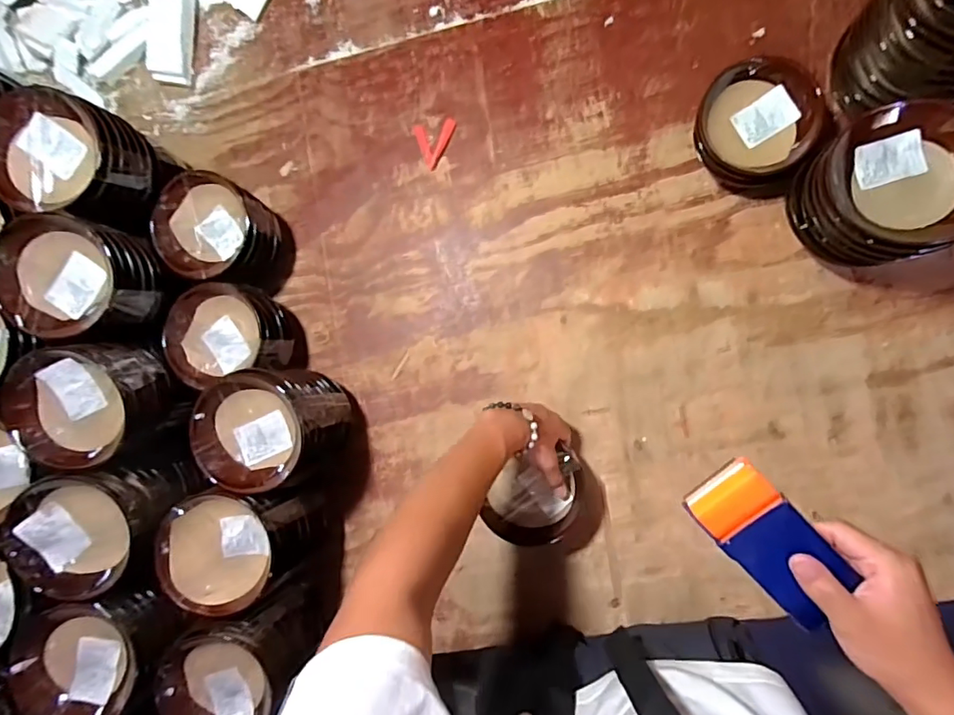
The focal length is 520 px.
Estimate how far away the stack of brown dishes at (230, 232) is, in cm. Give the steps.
Edges: (149, 233), (292, 234)
True size ≈ 20.7 cm
Size in pixels = √((292 − 149)² + (234 − 233)²) = 143 px
Depth = focal length × true size / size in pixels = 520 × 20.7 / 143 = 75.3 cm
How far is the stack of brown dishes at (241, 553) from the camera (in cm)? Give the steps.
Edges: (156, 534), (322, 534)
True size ≈ 21.8 cm
Size in pixels = 322 − 156 = 166 px
Depth = focal length × true size / size in pixels = 520 × 21.8 / 166 = 68.3 cm
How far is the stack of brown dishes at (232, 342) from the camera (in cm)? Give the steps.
Edges: (161, 333), (302, 333)
True size ≈ 20.2 cm
Size in pixels = 302 − 161 = 141 px
Depth = focal length × true size / size in pixels = 520 × 20.2 / 141 = 74.5 cm
